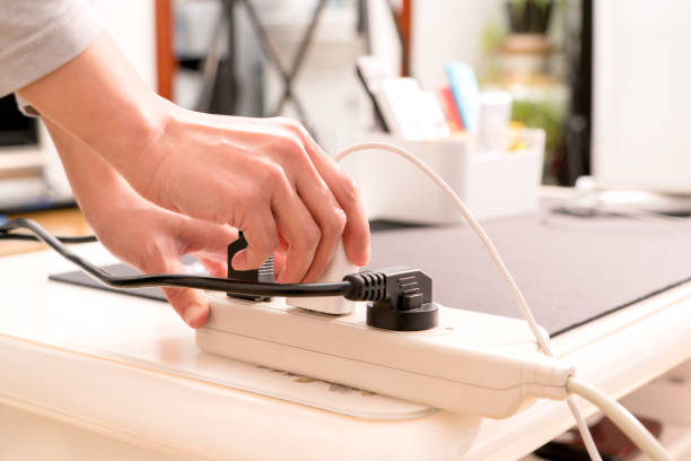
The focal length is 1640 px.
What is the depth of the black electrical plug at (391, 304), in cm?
92.7
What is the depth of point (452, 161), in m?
1.70
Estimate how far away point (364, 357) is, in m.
0.92
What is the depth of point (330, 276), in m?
0.95
